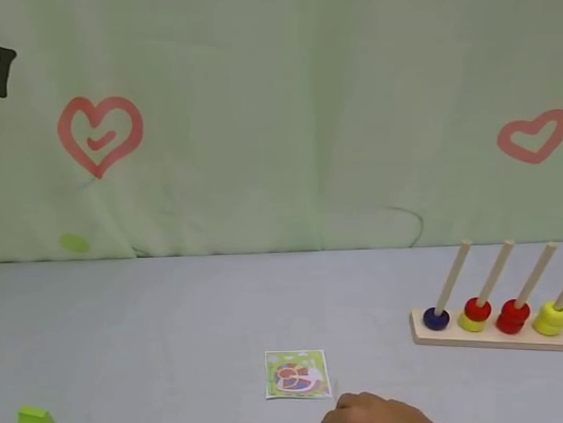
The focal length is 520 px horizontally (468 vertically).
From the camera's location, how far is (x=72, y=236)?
27.38 inches

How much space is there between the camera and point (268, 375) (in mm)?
572

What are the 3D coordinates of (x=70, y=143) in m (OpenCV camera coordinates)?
(-0.246, -0.086, 0.592)

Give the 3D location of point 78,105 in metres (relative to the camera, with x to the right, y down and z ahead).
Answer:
(-0.230, -0.132, 0.582)

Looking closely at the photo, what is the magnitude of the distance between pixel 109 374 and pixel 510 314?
1.526 ft

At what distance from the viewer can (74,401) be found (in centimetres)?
52.3

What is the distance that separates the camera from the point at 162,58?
57.5 cm

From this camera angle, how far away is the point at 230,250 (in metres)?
0.745

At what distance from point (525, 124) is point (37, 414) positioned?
26.03 inches

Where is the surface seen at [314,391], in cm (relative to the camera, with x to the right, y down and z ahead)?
(3.6, 22.1, 55.4)

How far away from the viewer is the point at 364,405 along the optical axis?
0.451 metres

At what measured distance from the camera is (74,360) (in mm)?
565

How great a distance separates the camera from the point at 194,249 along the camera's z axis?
0.743 m

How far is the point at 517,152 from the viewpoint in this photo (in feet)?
2.228
